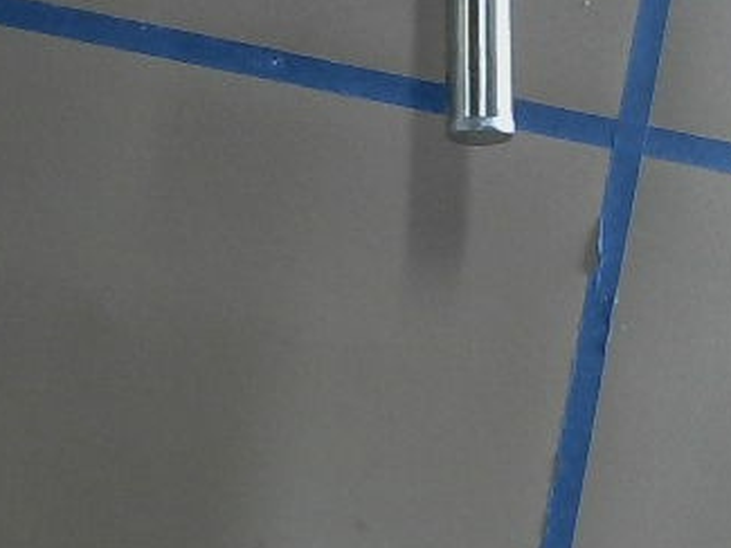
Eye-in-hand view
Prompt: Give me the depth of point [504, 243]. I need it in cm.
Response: 33.4 cm

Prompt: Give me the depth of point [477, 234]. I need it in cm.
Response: 33.4 cm

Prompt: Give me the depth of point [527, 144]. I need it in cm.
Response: 33.5 cm

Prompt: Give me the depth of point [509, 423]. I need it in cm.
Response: 33.5 cm

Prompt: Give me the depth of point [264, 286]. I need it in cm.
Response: 33.1 cm

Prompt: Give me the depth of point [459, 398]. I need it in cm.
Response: 33.4 cm

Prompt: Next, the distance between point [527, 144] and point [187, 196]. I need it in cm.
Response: 11.0 cm

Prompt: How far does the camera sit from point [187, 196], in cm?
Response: 33.0 cm

